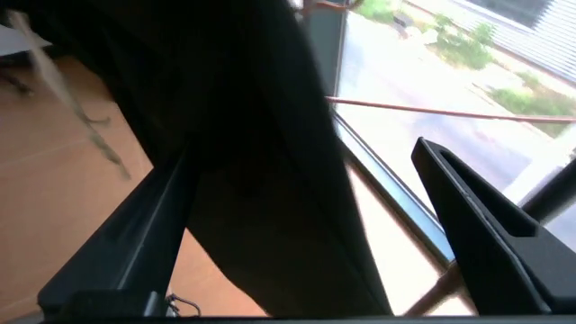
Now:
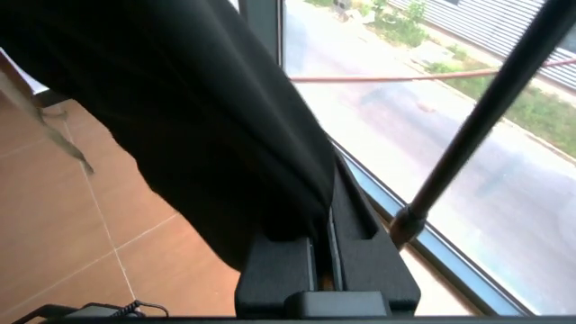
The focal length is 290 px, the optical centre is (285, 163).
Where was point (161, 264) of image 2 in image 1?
[198, 261]
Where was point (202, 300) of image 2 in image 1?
[232, 302]
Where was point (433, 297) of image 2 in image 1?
out of view
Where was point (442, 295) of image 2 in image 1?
out of view
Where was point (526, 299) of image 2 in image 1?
out of view
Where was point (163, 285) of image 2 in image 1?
[197, 282]
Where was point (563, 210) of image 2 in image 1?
out of view
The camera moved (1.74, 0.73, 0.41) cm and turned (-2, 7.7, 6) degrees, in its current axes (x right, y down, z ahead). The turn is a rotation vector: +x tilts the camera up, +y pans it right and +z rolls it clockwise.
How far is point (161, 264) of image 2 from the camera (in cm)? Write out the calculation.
Match in image 1: (198, 261)
Lens distortion: small
With the camera's turn undone = (198, 261) rotated by (2, -7.7, -6) degrees = (166, 265)
Disparity in x = 166 − 161 = 5 px, too small to triangulate
Depth ≈ 114.1 cm
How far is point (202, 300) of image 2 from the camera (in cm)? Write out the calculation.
Match in image 1: (232, 302)
Lens distortion: small
With the camera's turn undone = (232, 302) rotated by (2, -7.7, -6) degrees = (207, 301)
Disparity in x = 207 − 202 = 5 px, too small to triangulate
Depth ≈ 106.6 cm
